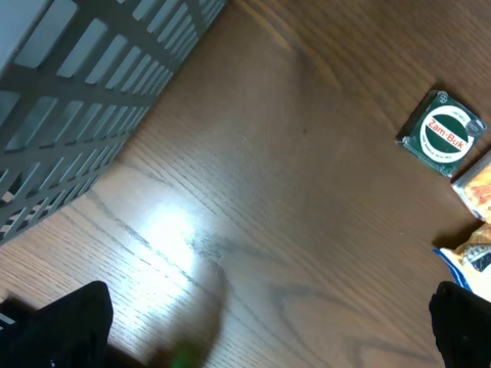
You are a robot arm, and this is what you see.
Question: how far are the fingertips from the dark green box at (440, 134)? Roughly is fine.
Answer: around 30 cm

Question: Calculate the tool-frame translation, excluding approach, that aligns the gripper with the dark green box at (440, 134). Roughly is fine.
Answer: right by 17 cm, then down by 3 cm

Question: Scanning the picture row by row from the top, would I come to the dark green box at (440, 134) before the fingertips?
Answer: yes

